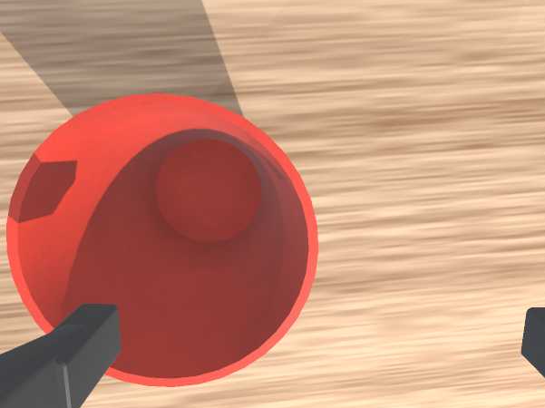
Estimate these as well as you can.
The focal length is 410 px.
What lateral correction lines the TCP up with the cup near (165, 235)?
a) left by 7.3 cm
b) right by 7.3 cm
a)
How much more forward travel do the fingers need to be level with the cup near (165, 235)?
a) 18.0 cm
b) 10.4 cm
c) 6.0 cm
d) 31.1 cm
b)
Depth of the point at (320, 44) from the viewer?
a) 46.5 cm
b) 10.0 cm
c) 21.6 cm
c)
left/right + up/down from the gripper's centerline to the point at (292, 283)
left by 0.8 cm and up by 0.2 cm
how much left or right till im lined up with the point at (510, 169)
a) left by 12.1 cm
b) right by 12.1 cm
b)
